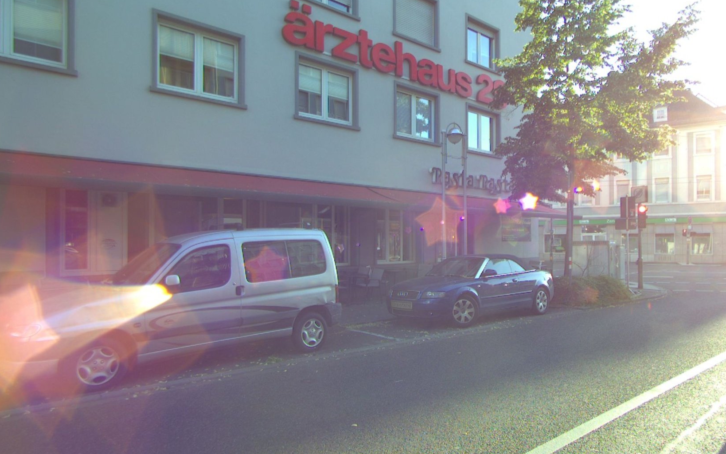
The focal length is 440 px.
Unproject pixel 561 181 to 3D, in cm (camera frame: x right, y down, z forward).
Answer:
(632, -139, 1371)

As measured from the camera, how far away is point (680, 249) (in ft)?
118

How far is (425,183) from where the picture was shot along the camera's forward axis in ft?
46.7

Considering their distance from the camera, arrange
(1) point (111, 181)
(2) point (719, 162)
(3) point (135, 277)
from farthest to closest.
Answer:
(2) point (719, 162), (1) point (111, 181), (3) point (135, 277)

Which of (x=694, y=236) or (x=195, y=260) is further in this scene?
(x=694, y=236)

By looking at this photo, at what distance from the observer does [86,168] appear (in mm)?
7776

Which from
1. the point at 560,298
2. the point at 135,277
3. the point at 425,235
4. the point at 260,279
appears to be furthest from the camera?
the point at 425,235

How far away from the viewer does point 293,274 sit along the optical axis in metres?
6.26

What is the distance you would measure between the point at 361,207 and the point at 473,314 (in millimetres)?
4703

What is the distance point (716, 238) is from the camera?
1370 inches

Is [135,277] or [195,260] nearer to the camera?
[135,277]

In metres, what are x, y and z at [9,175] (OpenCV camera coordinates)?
(-5.08, -0.70, 6.47)

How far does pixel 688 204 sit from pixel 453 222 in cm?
2909

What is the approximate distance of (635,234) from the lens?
123 feet

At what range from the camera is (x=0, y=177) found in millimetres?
6424

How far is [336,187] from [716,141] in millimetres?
38425

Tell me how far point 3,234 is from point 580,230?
137ft

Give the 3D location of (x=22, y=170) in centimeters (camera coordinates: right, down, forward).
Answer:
(-509, -81, 673)

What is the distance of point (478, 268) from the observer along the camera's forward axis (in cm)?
887

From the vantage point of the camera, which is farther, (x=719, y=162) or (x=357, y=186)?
(x=719, y=162)

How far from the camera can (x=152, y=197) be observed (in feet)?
30.9

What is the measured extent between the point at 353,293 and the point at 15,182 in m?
7.79

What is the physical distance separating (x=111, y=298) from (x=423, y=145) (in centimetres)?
1102
